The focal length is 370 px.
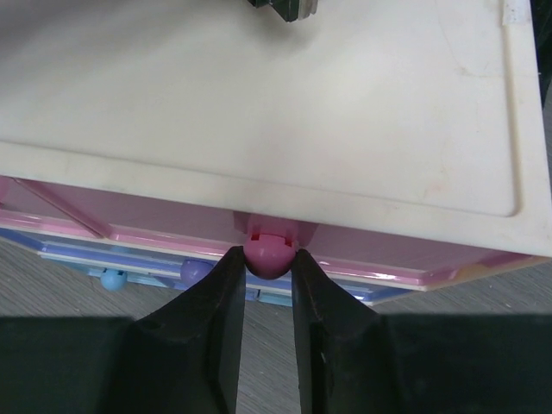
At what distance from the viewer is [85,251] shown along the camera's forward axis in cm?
23.3

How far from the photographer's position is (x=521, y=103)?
4.55 inches

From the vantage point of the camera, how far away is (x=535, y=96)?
0.384 ft

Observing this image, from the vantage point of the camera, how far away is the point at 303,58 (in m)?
0.120

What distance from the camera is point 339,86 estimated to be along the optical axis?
0.118 meters

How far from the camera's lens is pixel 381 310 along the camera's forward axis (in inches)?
12.85

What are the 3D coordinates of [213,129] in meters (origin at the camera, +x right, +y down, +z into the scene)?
(-0.019, -0.023, 0.111)

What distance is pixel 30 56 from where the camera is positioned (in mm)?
112

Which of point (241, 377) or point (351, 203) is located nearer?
point (351, 203)

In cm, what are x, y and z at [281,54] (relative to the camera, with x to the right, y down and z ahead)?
(0.2, -4.9, 11.9)

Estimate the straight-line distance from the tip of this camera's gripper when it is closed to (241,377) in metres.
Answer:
0.195

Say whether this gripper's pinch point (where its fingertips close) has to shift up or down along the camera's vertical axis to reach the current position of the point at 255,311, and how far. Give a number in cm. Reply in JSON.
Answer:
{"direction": "down", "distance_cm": 7.0}

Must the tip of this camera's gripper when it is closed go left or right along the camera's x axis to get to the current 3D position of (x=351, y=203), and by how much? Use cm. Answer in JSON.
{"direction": "right", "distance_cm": 2.4}

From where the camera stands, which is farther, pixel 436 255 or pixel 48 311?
pixel 48 311

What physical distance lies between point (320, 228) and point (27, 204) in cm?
11.5

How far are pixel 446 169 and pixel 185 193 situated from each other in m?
0.076

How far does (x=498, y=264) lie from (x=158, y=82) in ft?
0.395

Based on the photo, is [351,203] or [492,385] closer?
[492,385]

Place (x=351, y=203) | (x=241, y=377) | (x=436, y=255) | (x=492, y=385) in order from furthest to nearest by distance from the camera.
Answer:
(x=241, y=377) > (x=436, y=255) > (x=351, y=203) > (x=492, y=385)

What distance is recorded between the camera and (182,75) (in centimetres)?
11.5

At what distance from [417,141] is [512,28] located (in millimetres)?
58

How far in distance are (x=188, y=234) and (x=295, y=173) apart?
63 mm

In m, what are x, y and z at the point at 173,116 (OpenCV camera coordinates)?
(-0.030, -0.027, 0.111)

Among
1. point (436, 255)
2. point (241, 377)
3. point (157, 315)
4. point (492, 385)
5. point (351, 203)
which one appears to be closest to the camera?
point (492, 385)

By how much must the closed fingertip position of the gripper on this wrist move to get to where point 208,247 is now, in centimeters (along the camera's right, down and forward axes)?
(-2.7, -0.2, 1.8)

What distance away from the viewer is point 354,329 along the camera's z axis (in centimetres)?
7.3

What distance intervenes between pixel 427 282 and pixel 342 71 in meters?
0.099
